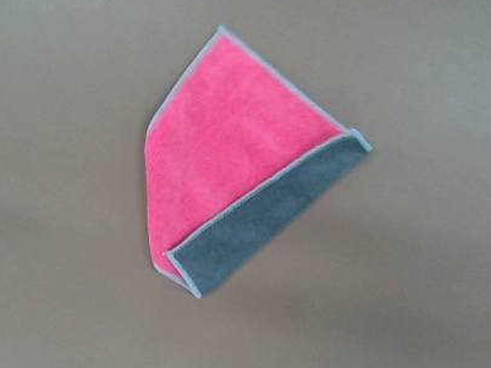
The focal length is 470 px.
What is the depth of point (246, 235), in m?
0.516
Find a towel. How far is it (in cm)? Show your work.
Position in the image: (243, 152)
Edge pixels: (155, 266), (294, 88)
Span in pixels = sqrt((294 - 155)^2 + (266 - 88)^2) = 226 px
Physical span: about 24.0 cm
Distance from the camera = focal length * physical span / span in pixels = 470 * 24.0 / 226 = 49.9 cm
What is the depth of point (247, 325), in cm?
55.1
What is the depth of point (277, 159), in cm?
49.7
